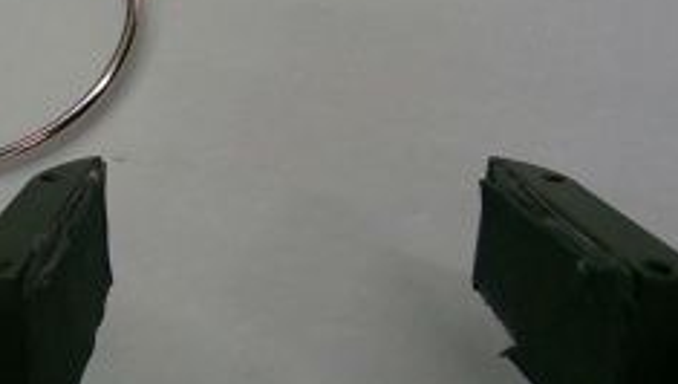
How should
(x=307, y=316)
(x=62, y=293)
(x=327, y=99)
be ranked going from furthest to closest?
(x=327, y=99)
(x=307, y=316)
(x=62, y=293)

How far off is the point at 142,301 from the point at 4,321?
67mm

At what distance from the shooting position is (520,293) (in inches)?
3.47

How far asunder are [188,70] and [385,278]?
71 mm

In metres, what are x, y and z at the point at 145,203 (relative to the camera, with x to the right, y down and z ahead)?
(-0.044, 0.003, 0.137)

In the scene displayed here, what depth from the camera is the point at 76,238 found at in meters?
0.075

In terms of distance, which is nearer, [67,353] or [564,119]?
[67,353]

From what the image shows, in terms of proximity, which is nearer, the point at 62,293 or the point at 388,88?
the point at 62,293

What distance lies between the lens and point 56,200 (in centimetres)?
7.7

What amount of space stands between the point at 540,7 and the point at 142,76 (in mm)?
99

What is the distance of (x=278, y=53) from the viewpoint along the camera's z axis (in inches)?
6.08

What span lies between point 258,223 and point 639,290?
3.17 inches

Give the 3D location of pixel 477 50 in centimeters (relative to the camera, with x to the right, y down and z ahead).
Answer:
(3.2, -3.3, 15.3)

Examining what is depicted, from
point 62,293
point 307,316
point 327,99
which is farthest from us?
point 327,99

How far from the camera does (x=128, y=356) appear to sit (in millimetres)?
122

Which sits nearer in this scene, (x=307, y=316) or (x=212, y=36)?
(x=307, y=316)

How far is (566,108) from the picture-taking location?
0.146 metres

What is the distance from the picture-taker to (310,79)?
151 millimetres

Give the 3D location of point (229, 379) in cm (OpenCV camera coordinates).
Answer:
(-2.1, 3.6, 12.0)

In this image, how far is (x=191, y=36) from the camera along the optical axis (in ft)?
0.518

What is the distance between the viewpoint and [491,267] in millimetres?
96

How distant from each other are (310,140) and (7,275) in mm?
90
